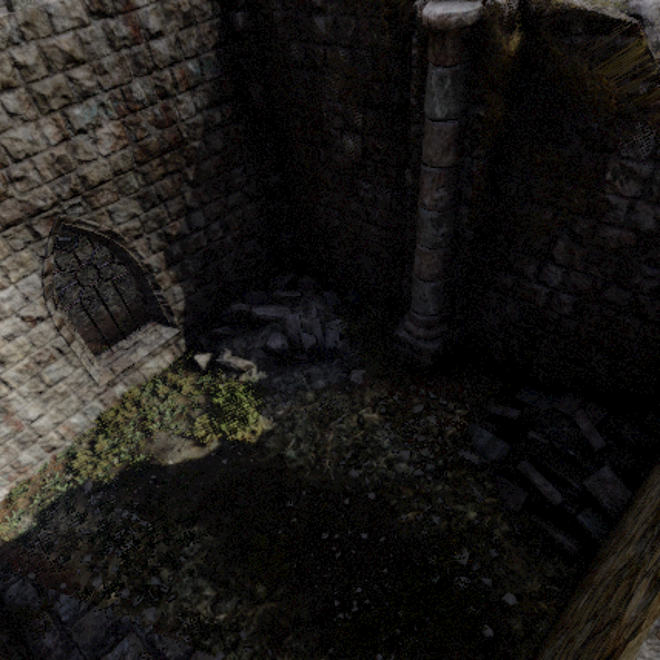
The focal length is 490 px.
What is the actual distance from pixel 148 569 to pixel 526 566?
6.20m

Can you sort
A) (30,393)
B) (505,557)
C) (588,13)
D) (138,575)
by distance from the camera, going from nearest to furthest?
(588,13) → (505,557) → (138,575) → (30,393)

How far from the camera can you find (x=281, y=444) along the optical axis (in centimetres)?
941

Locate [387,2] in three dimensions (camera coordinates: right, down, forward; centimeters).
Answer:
(81, -443, 739)

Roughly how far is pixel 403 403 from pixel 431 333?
4.84 ft

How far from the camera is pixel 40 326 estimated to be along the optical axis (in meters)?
8.86

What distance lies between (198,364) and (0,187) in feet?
15.7

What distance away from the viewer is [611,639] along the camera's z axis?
8.06ft

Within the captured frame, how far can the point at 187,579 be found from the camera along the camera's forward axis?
7791 millimetres

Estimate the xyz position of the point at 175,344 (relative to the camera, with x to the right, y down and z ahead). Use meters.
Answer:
(-3.50, 0.42, 11.26)

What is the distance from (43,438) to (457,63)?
959cm

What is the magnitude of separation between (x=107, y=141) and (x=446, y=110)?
539 centimetres

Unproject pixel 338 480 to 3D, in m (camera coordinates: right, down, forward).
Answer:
(0.16, 2.78, 8.71)

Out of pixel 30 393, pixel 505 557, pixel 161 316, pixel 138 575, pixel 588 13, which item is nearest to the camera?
pixel 588 13

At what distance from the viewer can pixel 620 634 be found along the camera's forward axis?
2.28 meters

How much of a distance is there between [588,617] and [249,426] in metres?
6.94

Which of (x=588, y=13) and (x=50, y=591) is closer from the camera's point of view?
(x=588, y=13)

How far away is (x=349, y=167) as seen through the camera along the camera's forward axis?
9.67 metres

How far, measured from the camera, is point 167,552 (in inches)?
321

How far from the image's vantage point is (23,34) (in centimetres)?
725

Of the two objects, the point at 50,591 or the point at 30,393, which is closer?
the point at 50,591

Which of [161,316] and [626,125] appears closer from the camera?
[626,125]

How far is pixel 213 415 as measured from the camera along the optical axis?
10141 mm
